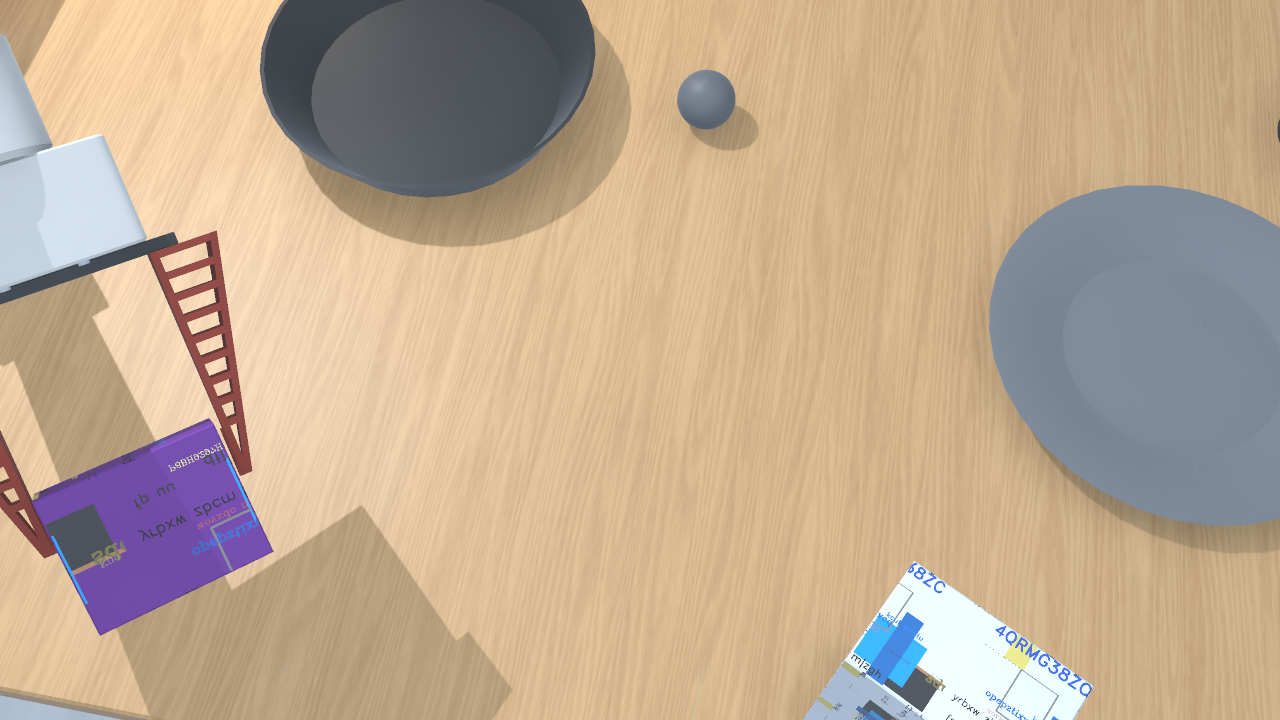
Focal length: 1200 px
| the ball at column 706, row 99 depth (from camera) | 33.7 inches. |
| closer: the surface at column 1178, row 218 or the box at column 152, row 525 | The box at column 152, row 525. |
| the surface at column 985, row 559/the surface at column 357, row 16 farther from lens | The surface at column 357, row 16. |
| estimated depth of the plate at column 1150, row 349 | 31.8 inches. |
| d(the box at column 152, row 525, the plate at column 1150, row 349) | 24.7 inches. |
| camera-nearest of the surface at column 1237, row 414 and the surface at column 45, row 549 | The surface at column 45, row 549. |
